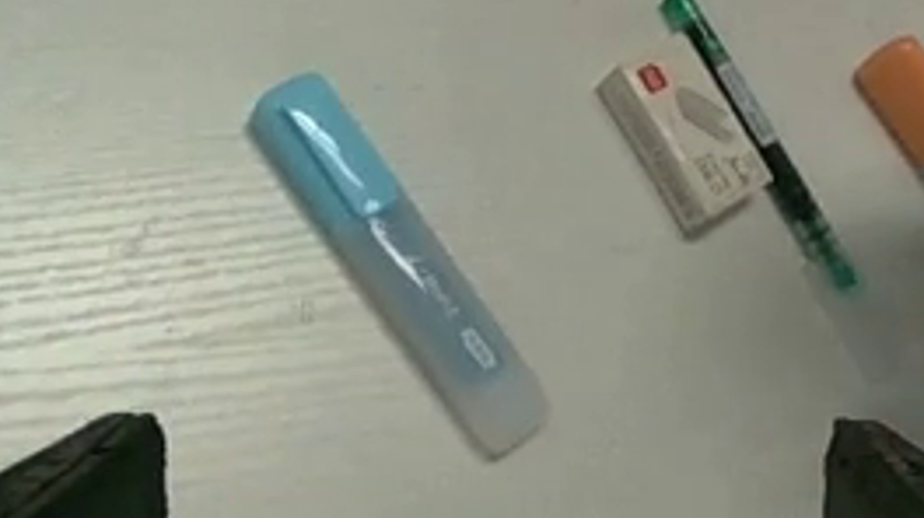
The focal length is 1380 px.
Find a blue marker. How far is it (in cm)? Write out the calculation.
Location: (302, 124)
Edge pixels: (276, 89), (522, 438)
Span in the image = sqrt((522 - 276)^2 + (438 - 89)^2) = 427 px
True span: about 11.7 cm
Depth = focal length * true span / span in the image = 1380 * 11.7 / 427 = 37.8 cm
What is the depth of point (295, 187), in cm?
38.3
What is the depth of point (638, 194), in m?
0.428
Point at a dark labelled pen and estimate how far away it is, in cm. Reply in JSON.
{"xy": [799, 211], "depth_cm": 44.5}
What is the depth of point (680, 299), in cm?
42.4
